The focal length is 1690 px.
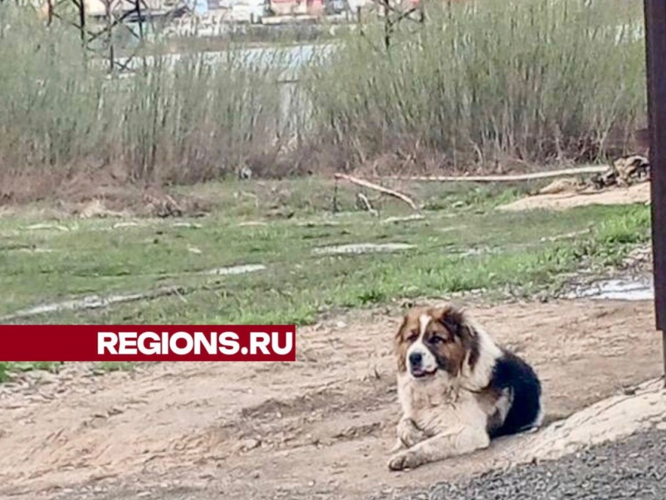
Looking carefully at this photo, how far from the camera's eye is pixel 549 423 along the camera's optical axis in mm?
7911

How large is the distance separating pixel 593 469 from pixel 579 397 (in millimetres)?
1969

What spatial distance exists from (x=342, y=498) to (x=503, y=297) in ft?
17.2

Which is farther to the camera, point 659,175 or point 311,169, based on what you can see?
point 311,169

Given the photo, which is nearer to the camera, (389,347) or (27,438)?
(27,438)

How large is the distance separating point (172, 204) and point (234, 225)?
95.4 inches

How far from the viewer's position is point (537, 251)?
49.4ft

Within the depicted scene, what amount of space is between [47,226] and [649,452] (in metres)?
13.6

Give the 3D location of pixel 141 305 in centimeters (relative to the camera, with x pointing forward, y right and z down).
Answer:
(1313, -148, 43)

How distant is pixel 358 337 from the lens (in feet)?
36.3

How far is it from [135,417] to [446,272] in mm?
4931

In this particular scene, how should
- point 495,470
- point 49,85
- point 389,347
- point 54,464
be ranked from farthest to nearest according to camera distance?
point 49,85 → point 389,347 → point 54,464 → point 495,470

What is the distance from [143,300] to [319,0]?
22863 millimetres

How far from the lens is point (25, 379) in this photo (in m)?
10.2

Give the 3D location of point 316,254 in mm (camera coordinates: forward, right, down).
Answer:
(16235, -160, 40)

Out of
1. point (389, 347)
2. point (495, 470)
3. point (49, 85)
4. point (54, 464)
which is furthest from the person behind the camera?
point (49, 85)

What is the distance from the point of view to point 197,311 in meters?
12.7

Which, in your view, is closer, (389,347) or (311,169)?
(389,347)

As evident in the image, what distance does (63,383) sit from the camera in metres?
10.1

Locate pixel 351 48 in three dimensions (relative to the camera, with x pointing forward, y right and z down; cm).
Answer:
(2635, 28, -314)

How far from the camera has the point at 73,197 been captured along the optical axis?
22.6 meters

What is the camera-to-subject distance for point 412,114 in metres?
25.3

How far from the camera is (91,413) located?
9.27 m
